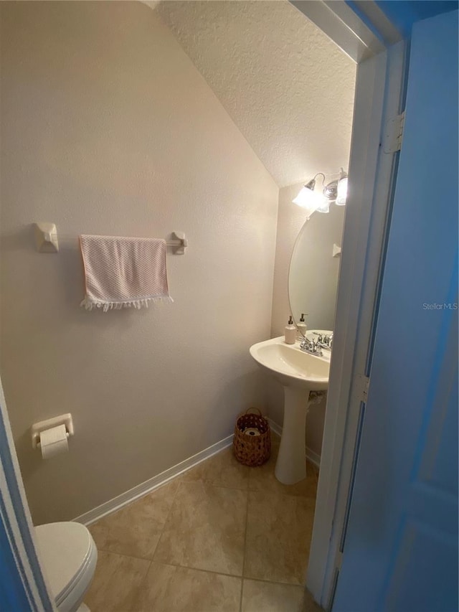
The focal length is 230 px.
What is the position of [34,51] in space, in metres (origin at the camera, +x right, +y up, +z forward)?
(-0.73, 0.96, 0.87)

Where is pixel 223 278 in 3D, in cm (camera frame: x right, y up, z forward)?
(-4, 18, 152)

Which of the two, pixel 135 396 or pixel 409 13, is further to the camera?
pixel 135 396

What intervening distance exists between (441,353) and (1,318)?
1.44m

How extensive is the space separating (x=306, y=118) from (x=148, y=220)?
955mm

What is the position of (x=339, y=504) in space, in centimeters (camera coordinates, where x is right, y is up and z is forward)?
(41, -74, 86)

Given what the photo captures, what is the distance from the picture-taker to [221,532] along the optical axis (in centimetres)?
124

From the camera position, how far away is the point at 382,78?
24.6 inches

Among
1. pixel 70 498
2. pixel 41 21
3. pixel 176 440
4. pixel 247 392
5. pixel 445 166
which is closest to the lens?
pixel 445 166

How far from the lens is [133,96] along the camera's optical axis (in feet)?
3.52

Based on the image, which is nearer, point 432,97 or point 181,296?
point 432,97

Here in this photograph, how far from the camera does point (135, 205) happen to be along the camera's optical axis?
1.15 m

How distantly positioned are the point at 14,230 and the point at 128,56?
0.92 metres

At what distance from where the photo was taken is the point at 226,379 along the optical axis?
5.53 ft

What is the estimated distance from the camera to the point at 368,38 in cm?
57

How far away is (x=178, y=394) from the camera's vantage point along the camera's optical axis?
1473 mm

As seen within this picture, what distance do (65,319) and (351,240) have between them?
1.22m

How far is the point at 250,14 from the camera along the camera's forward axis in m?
0.92

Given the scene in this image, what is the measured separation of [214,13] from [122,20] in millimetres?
405

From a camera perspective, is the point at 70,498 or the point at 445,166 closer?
the point at 445,166

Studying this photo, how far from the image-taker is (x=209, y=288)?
148cm

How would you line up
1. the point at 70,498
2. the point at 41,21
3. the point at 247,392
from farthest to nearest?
the point at 247,392 → the point at 70,498 → the point at 41,21

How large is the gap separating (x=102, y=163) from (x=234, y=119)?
2.66 feet
